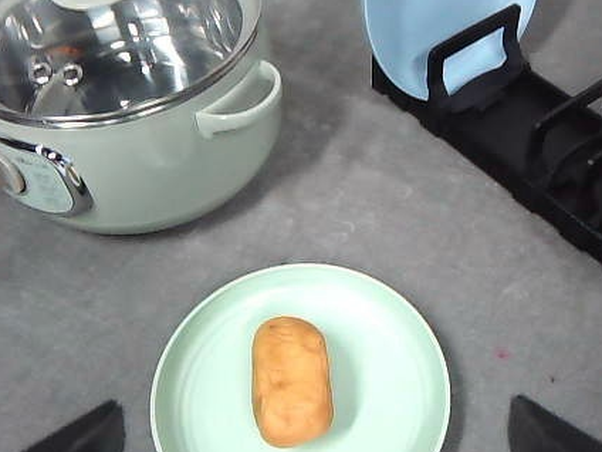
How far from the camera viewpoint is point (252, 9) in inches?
19.79

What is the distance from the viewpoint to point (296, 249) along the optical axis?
529mm

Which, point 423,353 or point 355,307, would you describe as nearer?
point 423,353

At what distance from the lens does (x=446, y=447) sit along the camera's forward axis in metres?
0.42

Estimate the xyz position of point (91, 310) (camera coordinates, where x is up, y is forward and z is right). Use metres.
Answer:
(-0.067, 0.506, -0.164)

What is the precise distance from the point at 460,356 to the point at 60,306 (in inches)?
12.27

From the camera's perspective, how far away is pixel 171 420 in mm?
429

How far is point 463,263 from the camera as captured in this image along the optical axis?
0.51 meters

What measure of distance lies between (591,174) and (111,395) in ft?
1.27

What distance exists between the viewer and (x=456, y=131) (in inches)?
22.70

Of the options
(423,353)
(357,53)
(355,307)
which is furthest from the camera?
(357,53)

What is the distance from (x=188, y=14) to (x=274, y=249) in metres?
0.22

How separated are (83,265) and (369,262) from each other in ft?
0.78

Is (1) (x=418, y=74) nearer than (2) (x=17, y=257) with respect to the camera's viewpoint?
No

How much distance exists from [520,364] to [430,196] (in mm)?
167

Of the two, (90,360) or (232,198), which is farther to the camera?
(232,198)

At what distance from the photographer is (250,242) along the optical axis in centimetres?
53.6

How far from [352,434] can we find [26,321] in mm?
269

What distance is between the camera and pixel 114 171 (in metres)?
0.47

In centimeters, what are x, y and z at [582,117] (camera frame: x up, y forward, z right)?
(9.5, 56.9, 24.8)

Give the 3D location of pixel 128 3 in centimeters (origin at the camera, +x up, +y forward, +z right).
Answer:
(16.9, 50.6, -13.1)

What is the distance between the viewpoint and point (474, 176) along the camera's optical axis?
0.56 meters

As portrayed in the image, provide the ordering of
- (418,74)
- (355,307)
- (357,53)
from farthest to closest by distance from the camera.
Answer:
(357,53)
(418,74)
(355,307)
